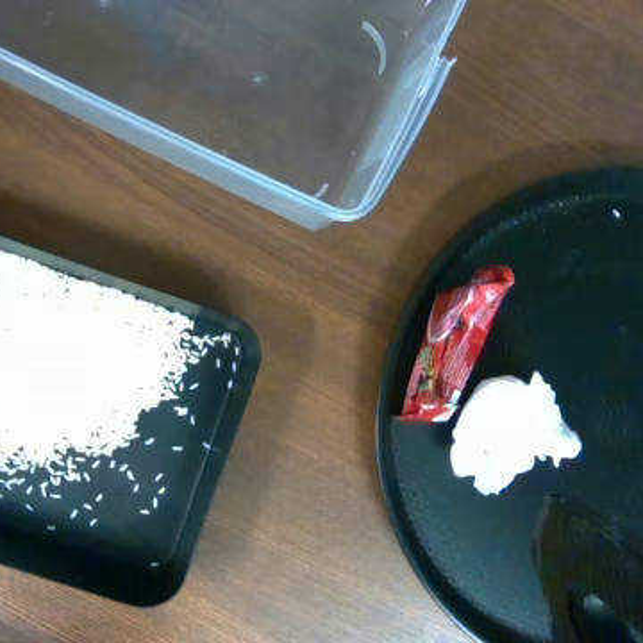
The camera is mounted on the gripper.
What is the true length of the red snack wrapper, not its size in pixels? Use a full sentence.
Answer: At its longest, the red snack wrapper measures roughly 10.7 centimetres.
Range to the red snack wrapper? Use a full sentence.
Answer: The distance from the camera to the red snack wrapper is 36.9 centimetres.
